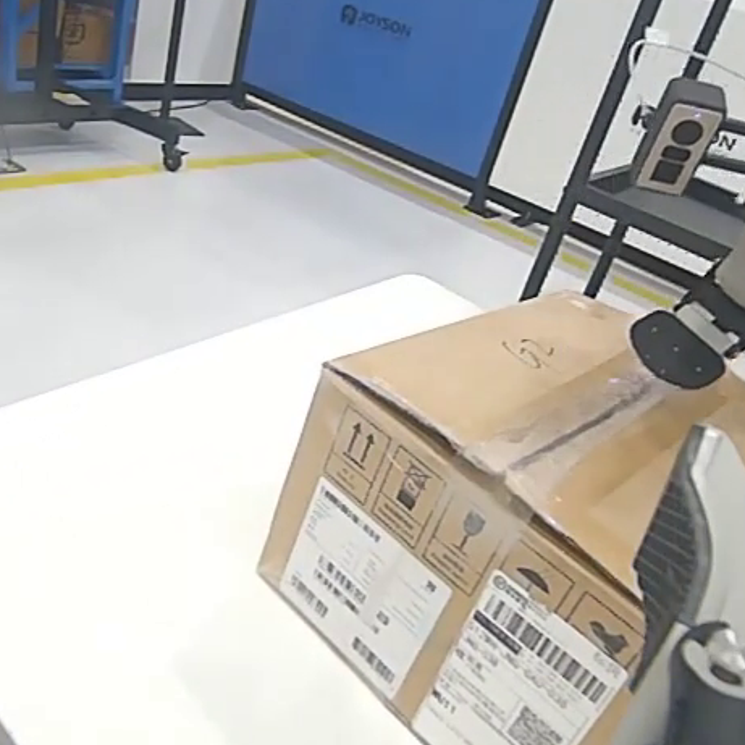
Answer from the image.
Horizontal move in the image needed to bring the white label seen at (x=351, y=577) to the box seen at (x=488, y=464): right.
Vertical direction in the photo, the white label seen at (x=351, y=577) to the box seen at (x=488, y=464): up.
